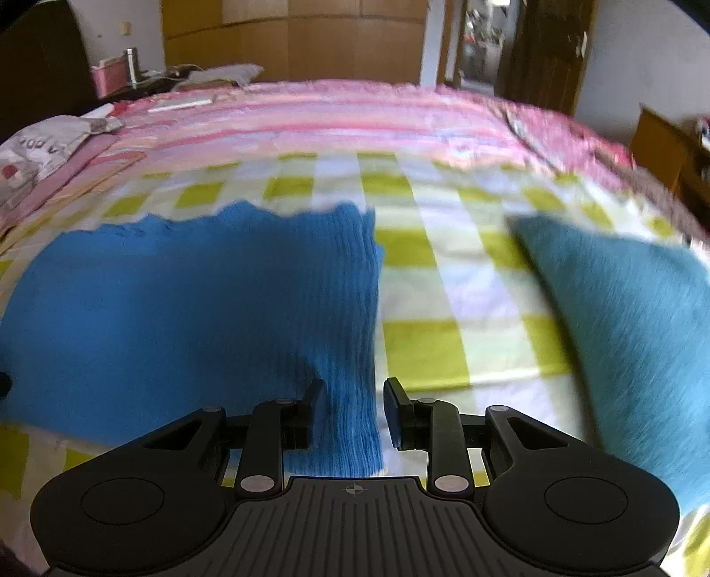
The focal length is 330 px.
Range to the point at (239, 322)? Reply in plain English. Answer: Maybe 200 millimeters.
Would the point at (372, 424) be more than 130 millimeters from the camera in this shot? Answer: Yes.
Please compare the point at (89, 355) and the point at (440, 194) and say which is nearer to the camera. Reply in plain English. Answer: The point at (89, 355) is the nearer one.
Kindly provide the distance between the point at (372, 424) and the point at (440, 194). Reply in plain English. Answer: ~287 millimeters
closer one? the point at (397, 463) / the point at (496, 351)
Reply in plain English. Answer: the point at (397, 463)
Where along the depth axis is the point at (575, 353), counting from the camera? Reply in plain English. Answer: It's 220 millimeters away.
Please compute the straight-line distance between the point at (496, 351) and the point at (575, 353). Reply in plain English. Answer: Estimated: 74 millimeters.
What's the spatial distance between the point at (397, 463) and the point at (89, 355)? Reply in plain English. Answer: Close to 221 millimeters.
